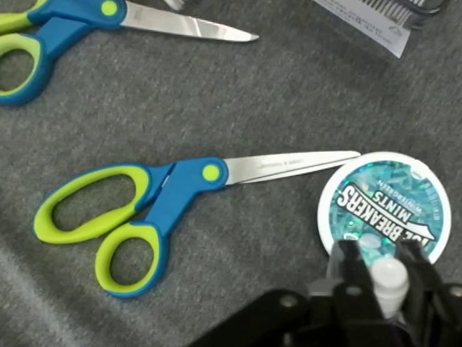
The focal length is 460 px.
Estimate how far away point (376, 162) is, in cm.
26.9
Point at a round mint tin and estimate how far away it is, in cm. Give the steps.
Pixel: (385, 196)
Edge pixels: (316, 210), (450, 206)
Size in the image = √((450 − 316)² + (210 − 206)²) = 134 px
Real size ≈ 7.8 cm
Depth = focal length × real size / size in the image = 460 × 7.8 / 134 = 26.8 cm
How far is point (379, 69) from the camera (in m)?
0.291
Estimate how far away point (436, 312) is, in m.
0.131
